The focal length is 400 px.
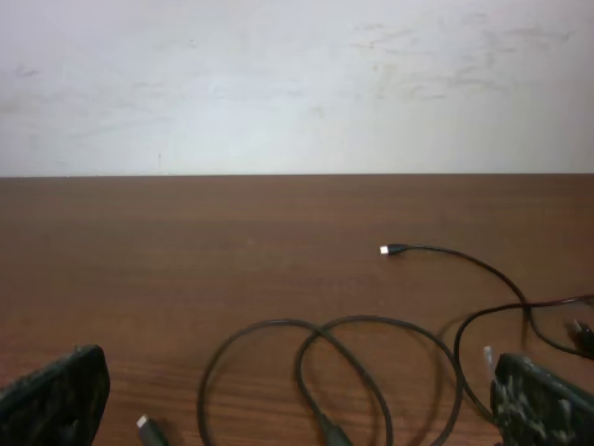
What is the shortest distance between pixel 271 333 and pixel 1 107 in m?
0.634

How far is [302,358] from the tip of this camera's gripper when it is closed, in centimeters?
23.5

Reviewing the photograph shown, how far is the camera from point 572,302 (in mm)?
348

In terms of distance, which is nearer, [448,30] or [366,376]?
[366,376]

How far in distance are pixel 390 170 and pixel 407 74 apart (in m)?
0.141

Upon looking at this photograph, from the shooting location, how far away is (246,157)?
25.32 inches

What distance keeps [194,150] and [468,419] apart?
53.7 cm

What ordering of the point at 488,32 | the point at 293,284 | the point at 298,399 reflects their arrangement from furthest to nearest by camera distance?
the point at 488,32 > the point at 293,284 > the point at 298,399

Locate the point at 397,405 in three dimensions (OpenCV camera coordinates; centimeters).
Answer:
(7.0, 12.6, 27.5)

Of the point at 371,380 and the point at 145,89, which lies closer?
the point at 371,380

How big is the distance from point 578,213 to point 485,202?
0.105 m

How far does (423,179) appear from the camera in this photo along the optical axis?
1.956ft

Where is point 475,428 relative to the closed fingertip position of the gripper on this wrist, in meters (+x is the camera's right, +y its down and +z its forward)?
(0.115, 0.098, 0.162)

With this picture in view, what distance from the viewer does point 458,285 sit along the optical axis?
14.96 inches

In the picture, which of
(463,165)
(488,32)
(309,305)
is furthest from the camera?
(463,165)

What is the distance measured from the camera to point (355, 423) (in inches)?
10.51

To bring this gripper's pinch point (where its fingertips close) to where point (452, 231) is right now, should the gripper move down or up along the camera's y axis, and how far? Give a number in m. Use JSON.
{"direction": "up", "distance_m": 0.025}

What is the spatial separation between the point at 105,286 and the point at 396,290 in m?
0.298

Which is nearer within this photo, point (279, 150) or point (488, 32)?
point (488, 32)

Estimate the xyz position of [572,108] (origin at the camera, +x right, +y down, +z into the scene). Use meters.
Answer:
(0.376, -0.156, 0.536)

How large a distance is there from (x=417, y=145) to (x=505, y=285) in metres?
0.280

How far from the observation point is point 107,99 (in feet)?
2.068

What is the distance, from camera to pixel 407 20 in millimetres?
517

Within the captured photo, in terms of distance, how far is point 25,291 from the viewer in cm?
42.4

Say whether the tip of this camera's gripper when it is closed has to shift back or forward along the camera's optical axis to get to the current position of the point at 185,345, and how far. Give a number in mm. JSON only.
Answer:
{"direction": "forward", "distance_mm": 247}

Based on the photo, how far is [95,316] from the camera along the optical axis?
38.1 centimetres

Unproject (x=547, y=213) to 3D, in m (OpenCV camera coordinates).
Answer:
(0.306, -0.011, 0.482)
